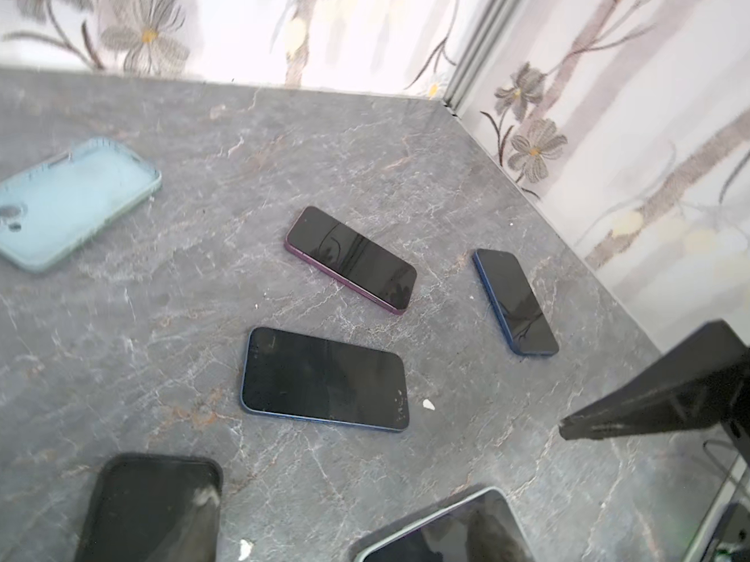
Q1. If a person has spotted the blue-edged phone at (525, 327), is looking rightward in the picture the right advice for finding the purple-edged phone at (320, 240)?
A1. no

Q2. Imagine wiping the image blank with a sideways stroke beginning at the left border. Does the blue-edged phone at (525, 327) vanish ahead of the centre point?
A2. no

